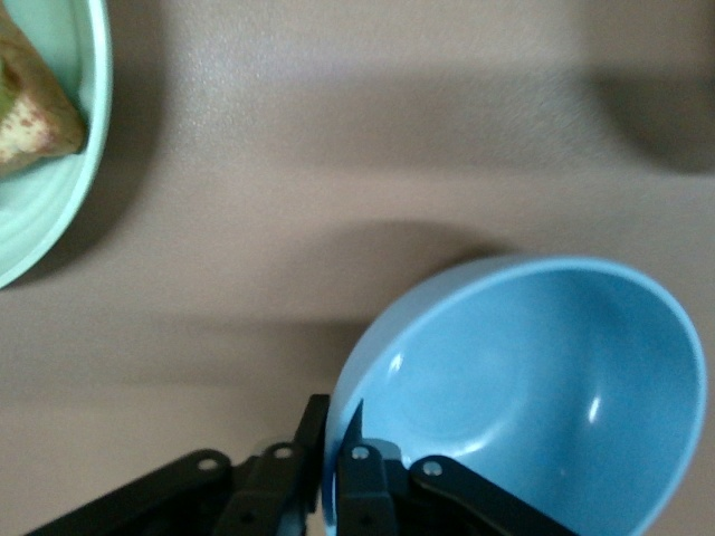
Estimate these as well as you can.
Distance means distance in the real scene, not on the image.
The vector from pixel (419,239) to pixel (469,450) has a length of 3.8 inches.
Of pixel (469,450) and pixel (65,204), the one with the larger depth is pixel (469,450).
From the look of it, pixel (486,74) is 6.0 inches from the camera.
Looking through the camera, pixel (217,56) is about 5.8 inches away.
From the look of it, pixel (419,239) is 6.8 inches from the camera.
